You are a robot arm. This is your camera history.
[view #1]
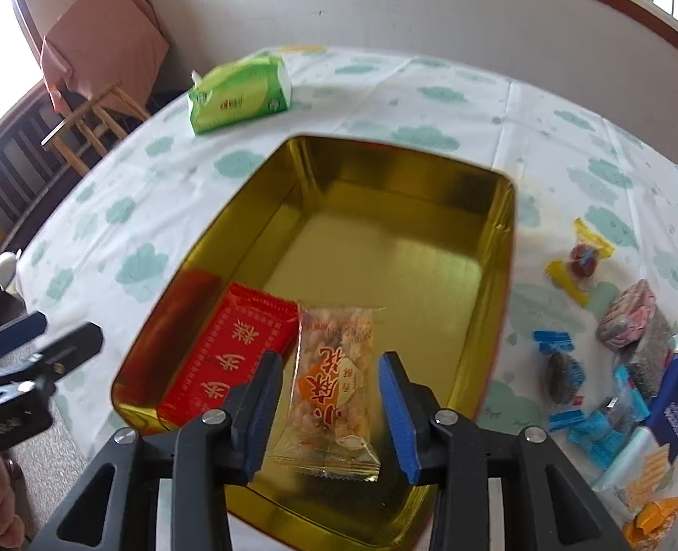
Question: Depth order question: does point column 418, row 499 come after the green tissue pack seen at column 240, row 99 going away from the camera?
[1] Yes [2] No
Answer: [2]

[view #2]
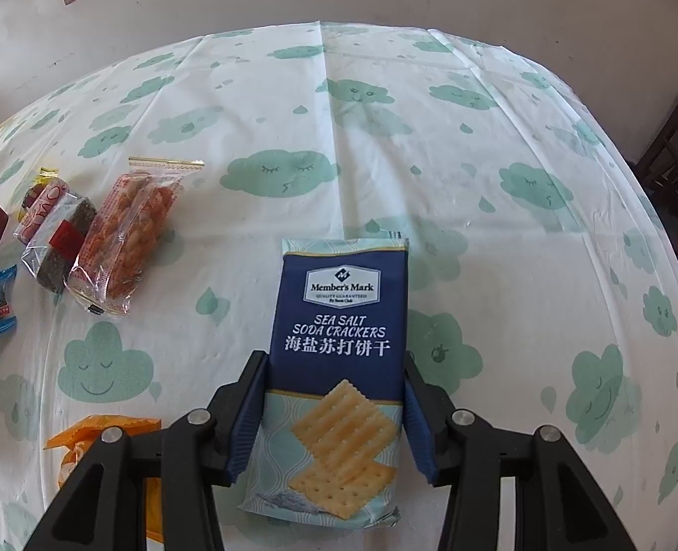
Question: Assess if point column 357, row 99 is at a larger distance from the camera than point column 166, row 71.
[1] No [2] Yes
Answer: [1]

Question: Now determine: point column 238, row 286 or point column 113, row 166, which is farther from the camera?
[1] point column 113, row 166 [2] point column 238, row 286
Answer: [1]

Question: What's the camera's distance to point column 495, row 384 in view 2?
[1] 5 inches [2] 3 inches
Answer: [1]

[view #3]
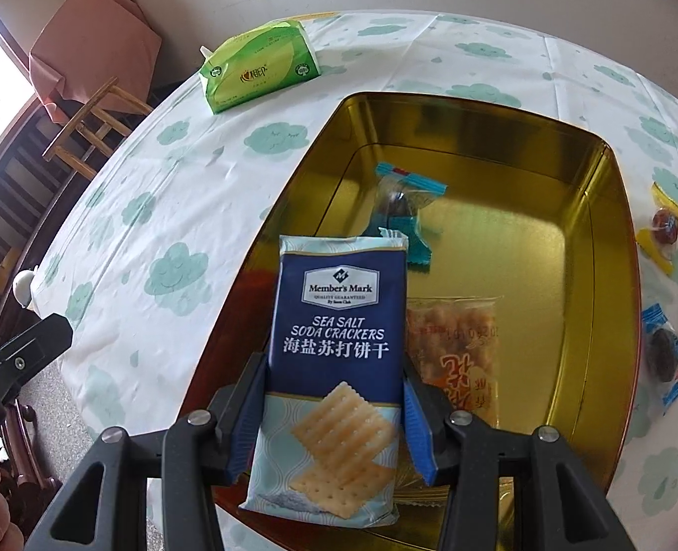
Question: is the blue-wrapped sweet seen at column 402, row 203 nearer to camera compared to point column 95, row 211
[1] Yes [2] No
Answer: [1]

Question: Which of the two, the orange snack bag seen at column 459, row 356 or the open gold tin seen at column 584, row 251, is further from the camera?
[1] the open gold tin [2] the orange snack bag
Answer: [1]

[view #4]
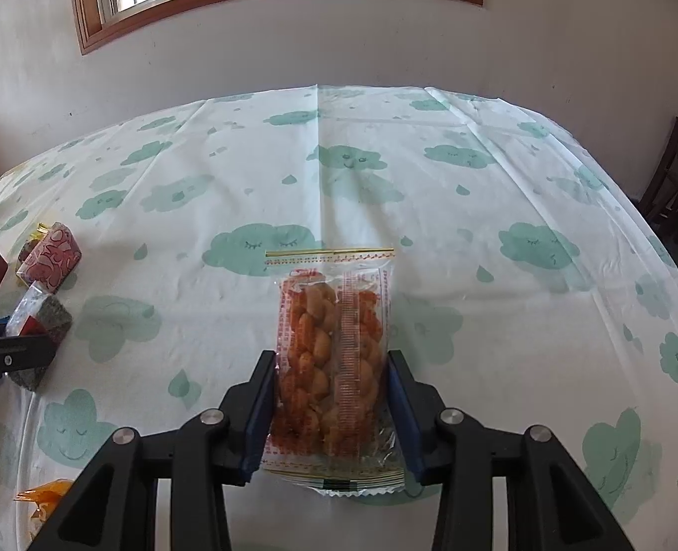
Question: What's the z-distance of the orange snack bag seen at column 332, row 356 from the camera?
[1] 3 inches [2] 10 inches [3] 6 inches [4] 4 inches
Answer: [4]

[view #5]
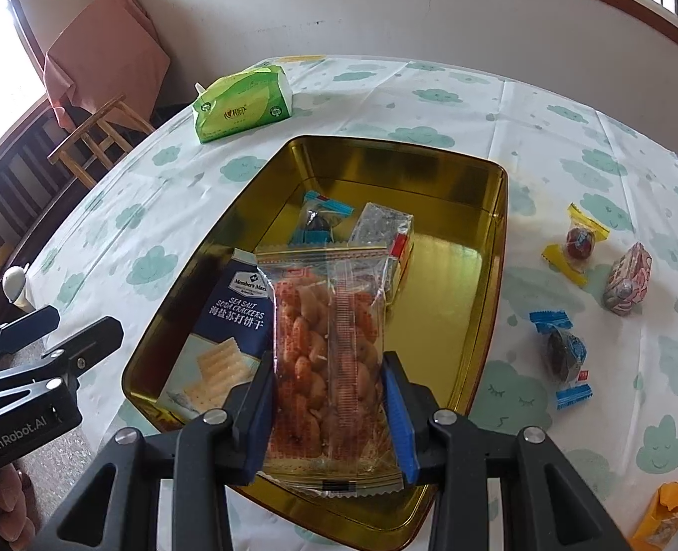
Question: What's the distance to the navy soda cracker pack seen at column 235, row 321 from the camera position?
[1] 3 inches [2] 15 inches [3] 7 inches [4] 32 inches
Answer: [3]

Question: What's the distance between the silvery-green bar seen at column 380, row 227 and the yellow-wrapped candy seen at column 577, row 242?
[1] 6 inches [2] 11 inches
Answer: [1]

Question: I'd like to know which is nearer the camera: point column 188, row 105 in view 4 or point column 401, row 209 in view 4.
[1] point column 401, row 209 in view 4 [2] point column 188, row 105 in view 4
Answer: [1]

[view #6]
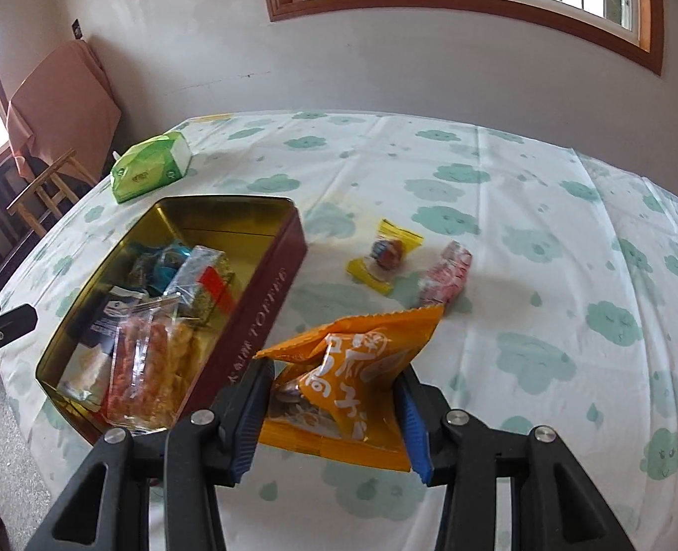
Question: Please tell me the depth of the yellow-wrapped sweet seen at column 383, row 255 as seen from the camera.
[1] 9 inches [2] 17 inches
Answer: [1]

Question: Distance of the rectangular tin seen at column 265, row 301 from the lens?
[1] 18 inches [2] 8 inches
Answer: [2]

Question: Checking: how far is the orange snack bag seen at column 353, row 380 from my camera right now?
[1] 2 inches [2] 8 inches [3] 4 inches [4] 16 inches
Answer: [3]

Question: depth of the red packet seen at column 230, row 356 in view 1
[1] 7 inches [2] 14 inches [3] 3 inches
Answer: [1]

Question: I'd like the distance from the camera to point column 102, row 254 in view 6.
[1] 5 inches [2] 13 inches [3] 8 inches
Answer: [2]

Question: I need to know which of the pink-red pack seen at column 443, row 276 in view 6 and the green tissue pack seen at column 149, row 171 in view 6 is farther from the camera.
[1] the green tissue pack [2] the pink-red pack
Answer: [1]

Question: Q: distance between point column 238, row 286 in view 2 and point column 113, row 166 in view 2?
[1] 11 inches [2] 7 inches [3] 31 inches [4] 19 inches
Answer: [2]

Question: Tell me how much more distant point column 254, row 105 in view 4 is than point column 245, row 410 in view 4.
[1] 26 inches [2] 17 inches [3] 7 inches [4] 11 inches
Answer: [4]

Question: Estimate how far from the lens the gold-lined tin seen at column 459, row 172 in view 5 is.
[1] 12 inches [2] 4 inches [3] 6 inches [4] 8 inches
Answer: [4]

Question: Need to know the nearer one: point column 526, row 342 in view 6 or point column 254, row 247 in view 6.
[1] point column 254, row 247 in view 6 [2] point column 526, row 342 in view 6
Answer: [2]

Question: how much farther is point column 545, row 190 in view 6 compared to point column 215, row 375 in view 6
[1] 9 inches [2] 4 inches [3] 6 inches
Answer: [3]

